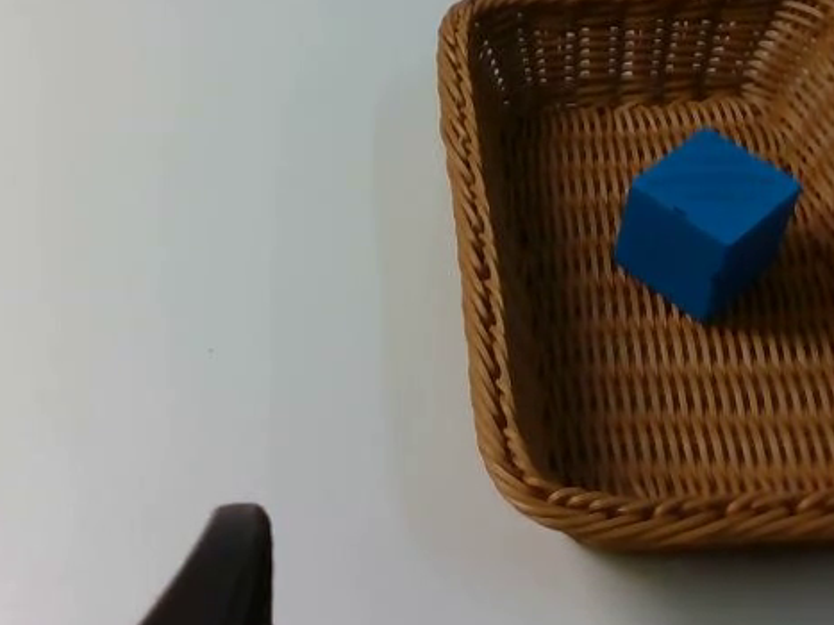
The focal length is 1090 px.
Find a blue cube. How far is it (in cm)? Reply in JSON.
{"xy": [708, 222], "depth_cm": 44.4}
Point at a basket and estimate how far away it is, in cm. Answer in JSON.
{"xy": [470, 229], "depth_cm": 45.1}
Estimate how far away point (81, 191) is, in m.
0.574
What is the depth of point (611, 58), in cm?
56.4
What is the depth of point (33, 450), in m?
0.470
